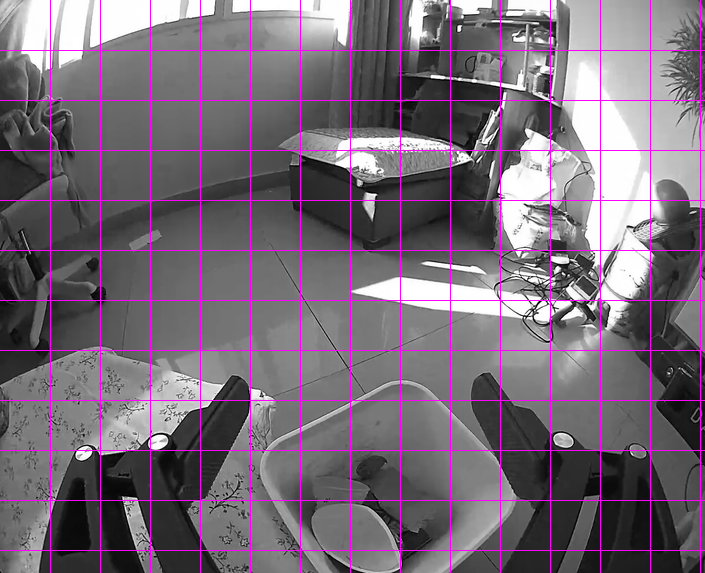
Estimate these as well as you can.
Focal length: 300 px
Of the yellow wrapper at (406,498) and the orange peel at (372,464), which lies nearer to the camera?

The yellow wrapper

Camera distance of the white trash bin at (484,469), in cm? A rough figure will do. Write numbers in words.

Twenty-seven centimetres

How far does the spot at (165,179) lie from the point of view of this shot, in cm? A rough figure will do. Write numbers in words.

One hundred thirty-four centimetres

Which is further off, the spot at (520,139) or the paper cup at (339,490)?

The spot at (520,139)

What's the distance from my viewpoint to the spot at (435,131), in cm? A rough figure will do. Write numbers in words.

One hundred fifty-one centimetres

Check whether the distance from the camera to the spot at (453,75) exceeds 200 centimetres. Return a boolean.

False

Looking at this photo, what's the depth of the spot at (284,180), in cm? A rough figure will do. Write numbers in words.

One hundred sixty-eight centimetres

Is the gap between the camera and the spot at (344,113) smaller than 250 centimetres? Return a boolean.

True

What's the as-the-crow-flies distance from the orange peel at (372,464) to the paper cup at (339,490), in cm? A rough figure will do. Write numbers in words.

Nine centimetres

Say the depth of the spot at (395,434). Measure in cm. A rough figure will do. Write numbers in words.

Forty centimetres

